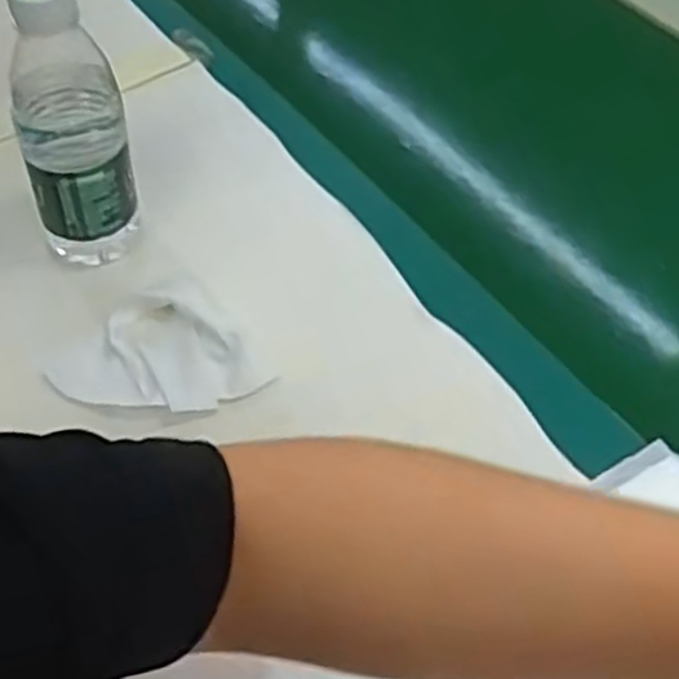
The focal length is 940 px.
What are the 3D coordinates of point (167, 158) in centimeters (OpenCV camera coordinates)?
(-11.2, -11.8, 60.0)

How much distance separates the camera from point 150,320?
52.9cm

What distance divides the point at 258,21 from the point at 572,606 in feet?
5.563

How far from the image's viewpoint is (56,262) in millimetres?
559

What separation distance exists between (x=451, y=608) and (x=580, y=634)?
0.035 meters

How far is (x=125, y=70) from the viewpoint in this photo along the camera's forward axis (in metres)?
0.764

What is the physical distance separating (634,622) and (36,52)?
0.397m

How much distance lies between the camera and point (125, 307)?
1.724 ft

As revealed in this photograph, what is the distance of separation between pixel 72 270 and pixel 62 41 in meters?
0.142

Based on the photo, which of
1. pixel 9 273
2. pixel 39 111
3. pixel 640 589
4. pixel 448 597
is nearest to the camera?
pixel 640 589

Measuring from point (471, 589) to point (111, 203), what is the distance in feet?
1.118

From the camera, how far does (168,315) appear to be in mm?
529

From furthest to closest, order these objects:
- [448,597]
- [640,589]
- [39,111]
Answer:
[39,111], [448,597], [640,589]

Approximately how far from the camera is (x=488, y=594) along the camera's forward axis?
257 millimetres

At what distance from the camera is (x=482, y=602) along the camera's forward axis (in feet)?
0.850

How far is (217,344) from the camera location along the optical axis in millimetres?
512

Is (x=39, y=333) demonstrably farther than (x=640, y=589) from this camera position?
Yes

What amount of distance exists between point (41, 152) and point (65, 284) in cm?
8.9

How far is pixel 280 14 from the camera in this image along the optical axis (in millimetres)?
1769

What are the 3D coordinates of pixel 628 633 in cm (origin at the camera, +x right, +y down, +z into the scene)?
(7.1, 7.3, 24.2)

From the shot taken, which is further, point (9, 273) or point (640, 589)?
point (9, 273)

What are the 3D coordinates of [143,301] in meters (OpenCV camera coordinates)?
(-0.111, -0.022, 0.523)
